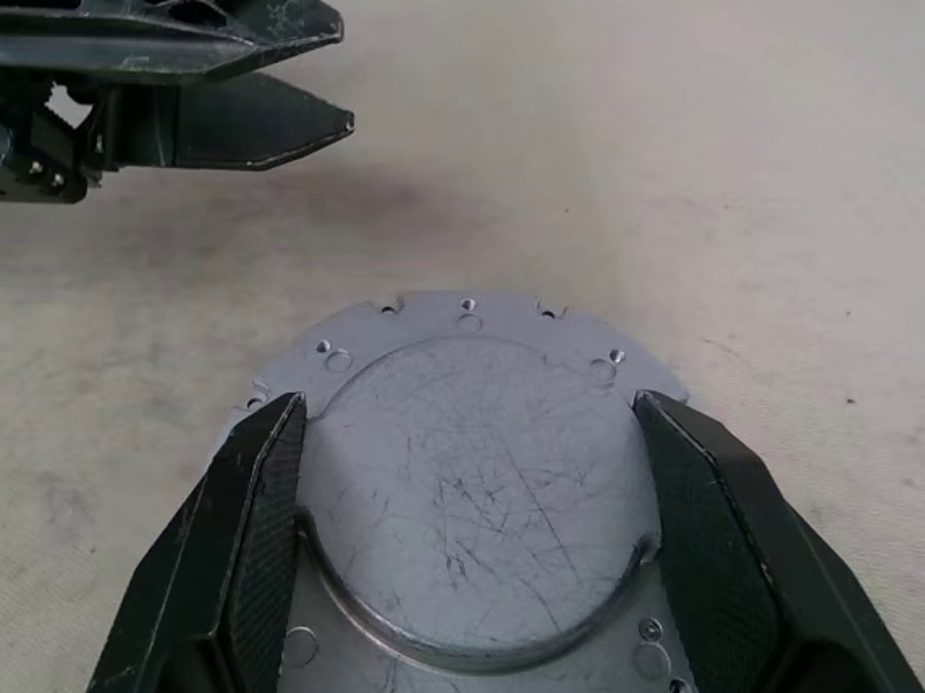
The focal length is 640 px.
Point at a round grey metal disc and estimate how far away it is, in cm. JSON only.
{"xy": [477, 491], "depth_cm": 9.6}
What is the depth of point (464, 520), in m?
0.09
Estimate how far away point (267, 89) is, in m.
0.17
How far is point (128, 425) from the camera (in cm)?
14.6
